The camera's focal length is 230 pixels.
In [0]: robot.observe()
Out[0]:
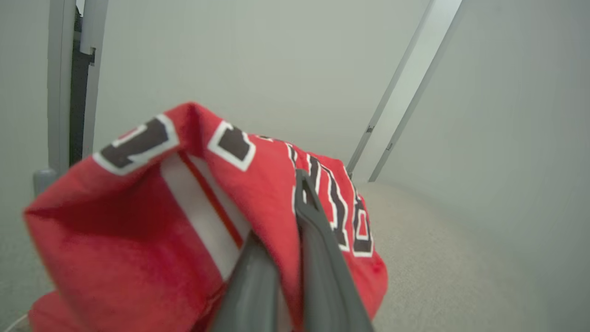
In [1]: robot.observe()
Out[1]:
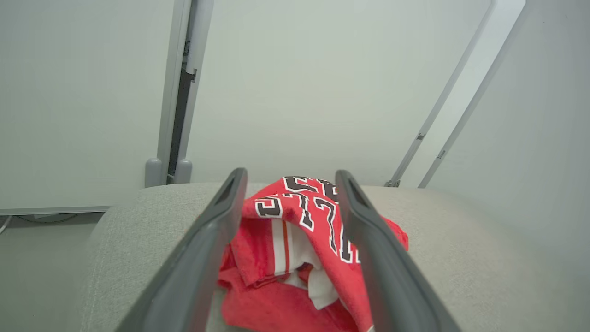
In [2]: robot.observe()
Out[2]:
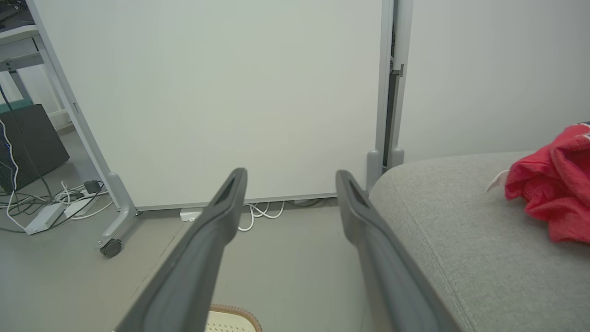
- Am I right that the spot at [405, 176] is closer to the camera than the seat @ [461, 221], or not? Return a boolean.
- False
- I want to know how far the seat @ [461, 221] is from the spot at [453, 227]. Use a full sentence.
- The 3D distance between the seat @ [461, 221] and the spot at [453, 227] comes to 1.5 centimetres.
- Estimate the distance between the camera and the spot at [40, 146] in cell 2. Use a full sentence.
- The range from the camera to the spot at [40, 146] in cell 2 is 154.9 centimetres.
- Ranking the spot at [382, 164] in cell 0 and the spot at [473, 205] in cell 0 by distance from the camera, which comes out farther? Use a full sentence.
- For the spot at [382, 164] in cell 0 versus the spot at [473, 205] in cell 0, the deeper object is the spot at [382, 164] in cell 0.
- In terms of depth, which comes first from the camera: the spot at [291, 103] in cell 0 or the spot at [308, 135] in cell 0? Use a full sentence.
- Comparing the spot at [291, 103] in cell 0 and the spot at [308, 135] in cell 0, the smaller distance from the camera belongs to the spot at [291, 103] in cell 0.
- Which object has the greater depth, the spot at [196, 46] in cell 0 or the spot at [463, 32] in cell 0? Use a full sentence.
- Between the spot at [196, 46] in cell 0 and the spot at [463, 32] in cell 0, the object deeper in the scene is the spot at [463, 32] in cell 0.
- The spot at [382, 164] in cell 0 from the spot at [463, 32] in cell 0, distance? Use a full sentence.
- Taking depth into account, the spot at [382, 164] in cell 0 and the spot at [463, 32] in cell 0 are 67.1 centimetres apart.
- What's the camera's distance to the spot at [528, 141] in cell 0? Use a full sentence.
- The depth at the spot at [528, 141] in cell 0 is 72.3 centimetres.
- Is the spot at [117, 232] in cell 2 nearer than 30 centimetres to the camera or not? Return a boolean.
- False
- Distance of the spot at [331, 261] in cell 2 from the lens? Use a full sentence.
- The spot at [331, 261] in cell 2 is at a depth of 66.9 centimetres.
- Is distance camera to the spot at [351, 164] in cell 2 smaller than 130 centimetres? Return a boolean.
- True
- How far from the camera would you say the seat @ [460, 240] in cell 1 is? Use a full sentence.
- Looking through the camera, the seat @ [460, 240] in cell 1 is about 47.2 centimetres away.
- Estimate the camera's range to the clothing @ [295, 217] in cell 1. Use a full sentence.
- The clothing @ [295, 217] in cell 1 lies at roughly 19.0 centimetres from the camera.
